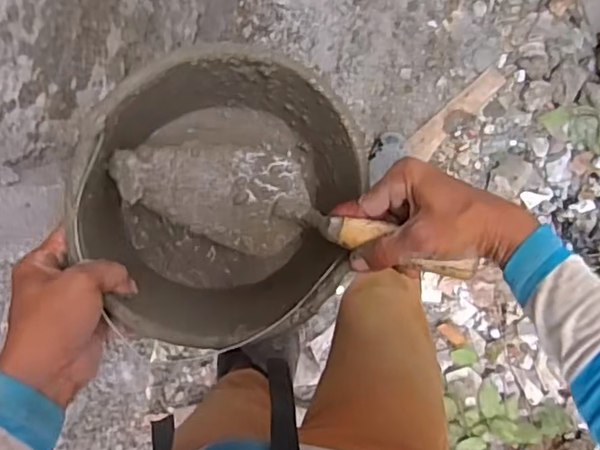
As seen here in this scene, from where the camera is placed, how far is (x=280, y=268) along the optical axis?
1.951 ft

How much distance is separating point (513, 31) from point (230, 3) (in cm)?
60.0

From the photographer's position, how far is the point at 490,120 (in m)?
1.24

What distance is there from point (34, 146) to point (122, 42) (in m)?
0.23

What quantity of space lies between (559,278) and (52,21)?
54.9cm

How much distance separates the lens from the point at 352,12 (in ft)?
4.00

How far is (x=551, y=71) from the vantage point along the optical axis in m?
1.21

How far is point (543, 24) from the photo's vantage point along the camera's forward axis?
1213mm

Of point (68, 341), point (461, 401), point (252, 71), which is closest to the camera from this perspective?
point (68, 341)

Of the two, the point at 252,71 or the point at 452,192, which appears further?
the point at 252,71

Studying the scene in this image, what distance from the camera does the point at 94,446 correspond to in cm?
131.1

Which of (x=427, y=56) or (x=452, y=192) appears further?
(x=427, y=56)

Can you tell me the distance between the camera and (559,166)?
4.085 ft

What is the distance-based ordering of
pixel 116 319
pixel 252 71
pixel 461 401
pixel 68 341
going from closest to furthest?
1. pixel 68 341
2. pixel 116 319
3. pixel 252 71
4. pixel 461 401

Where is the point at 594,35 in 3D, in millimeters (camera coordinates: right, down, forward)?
(634, -409, 1212)

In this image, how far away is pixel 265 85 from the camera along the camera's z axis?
0.54 m

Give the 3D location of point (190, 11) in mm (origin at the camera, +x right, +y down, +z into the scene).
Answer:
(-197, -387, 1066)

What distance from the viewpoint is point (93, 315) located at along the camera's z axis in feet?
1.40

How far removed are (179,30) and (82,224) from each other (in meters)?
0.67

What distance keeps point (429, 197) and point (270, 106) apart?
0.675ft

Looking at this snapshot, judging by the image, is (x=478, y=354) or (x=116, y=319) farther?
(x=478, y=354)

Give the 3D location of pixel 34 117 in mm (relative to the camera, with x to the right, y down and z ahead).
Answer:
(-288, -118, 661)

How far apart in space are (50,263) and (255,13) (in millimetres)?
887
